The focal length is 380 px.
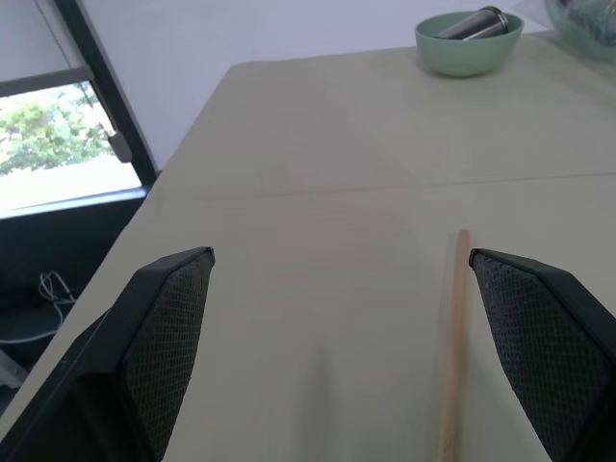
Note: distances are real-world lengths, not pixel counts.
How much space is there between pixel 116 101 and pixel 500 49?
835 millimetres

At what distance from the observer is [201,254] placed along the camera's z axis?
3.70 inches

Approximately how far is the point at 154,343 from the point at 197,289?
0.025m

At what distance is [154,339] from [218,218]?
280 millimetres

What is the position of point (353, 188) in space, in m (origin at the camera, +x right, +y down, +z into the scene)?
(0.042, -0.040, 0.342)

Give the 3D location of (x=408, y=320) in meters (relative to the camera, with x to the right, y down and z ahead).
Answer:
(0.059, 0.052, 0.222)

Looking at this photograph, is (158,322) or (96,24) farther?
(96,24)

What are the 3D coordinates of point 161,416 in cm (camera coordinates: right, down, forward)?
(-2.6, 3.3, 6.8)

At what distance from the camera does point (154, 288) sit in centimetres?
7.1

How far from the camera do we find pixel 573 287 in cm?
7.1

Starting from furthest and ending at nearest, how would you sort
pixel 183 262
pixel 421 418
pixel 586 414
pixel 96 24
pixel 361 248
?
1. pixel 96 24
2. pixel 361 248
3. pixel 421 418
4. pixel 183 262
5. pixel 586 414

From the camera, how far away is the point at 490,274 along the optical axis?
0.095m

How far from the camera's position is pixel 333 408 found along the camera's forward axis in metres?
0.190

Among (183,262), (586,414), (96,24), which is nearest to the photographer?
(586,414)

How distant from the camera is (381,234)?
28.7cm

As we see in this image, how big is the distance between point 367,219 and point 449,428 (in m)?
0.166

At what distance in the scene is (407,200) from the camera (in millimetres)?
316

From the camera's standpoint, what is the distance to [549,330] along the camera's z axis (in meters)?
0.070

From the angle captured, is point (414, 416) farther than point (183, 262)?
Yes

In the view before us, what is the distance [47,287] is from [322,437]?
3.918 ft

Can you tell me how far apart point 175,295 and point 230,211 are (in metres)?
0.274

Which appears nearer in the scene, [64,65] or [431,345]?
[431,345]

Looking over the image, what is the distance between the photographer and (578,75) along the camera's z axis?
44.8 cm
